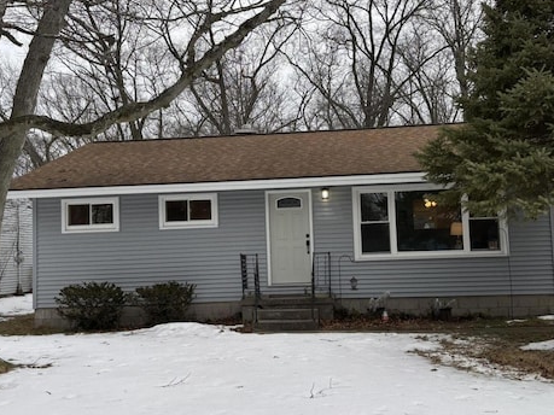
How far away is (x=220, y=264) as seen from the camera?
11.4 m

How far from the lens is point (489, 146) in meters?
7.13

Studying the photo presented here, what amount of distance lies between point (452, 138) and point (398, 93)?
62.7 ft

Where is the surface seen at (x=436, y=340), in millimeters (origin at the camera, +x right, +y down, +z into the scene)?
(2380, 1992, 8314)

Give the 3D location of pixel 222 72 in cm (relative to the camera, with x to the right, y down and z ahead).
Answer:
(-251, -621, 2595)

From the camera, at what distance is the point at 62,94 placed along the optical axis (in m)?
27.6

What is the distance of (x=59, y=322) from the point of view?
37.5 ft

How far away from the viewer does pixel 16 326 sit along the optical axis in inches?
468

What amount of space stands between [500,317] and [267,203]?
5.08m

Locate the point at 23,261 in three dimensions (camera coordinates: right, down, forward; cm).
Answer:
(-979, 208, 2173)

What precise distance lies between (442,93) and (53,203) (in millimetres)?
19070

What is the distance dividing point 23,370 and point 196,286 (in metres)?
4.90

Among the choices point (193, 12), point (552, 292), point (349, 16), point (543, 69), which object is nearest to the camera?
point (543, 69)

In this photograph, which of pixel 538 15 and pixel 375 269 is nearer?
pixel 538 15

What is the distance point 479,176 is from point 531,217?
785 millimetres

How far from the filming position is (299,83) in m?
28.1

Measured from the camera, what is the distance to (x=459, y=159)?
24.8 ft

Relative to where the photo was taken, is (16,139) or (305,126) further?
(305,126)

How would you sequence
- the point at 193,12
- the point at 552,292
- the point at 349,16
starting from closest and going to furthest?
1. the point at 193,12
2. the point at 552,292
3. the point at 349,16

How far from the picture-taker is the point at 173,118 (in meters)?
28.2

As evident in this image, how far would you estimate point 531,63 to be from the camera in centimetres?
681

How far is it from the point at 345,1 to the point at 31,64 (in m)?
19.0

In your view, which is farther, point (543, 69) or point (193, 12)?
point (193, 12)
